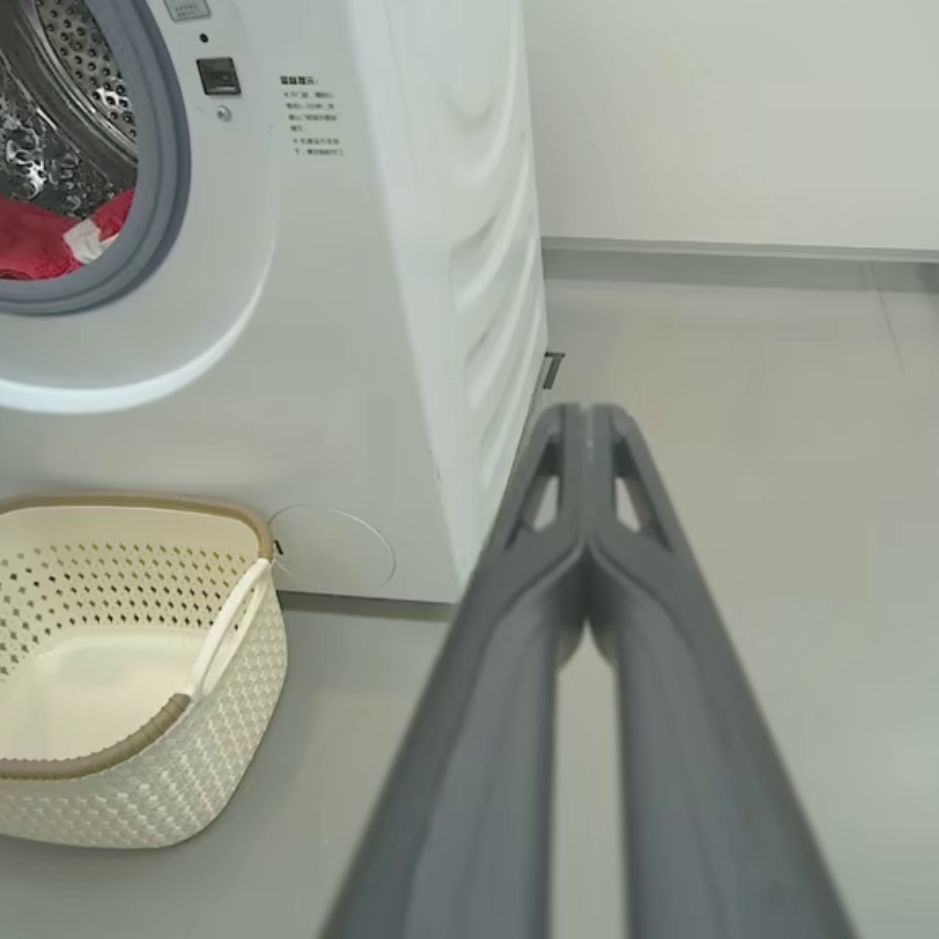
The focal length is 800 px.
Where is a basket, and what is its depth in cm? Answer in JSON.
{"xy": [52, 694], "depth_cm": 65.1}
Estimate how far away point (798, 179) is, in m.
1.016
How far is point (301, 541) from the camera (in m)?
0.655
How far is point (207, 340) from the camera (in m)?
0.558
